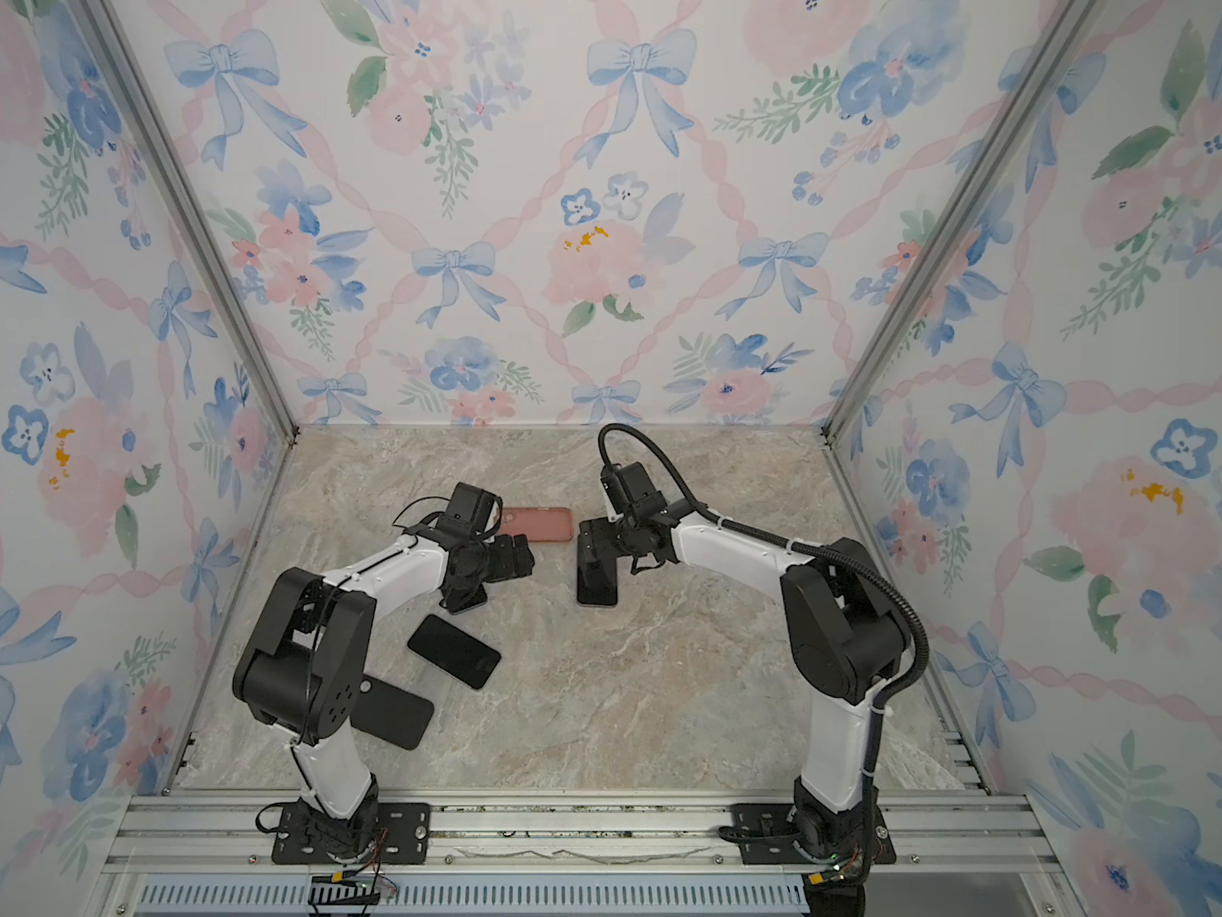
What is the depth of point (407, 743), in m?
0.833
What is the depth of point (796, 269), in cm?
99.0
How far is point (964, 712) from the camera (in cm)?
91.1
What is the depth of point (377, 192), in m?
0.895
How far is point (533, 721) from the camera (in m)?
0.857
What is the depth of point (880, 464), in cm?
112.1
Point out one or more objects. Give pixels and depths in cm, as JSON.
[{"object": "aluminium front rail frame", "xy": [612, 844], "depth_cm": 75.9}, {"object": "black phone case", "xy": [400, 717], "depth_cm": 86.1}]
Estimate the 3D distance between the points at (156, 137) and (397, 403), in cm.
57.7
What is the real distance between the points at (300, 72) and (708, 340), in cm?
78.9
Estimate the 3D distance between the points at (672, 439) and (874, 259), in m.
0.474
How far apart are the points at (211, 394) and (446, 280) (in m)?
0.457
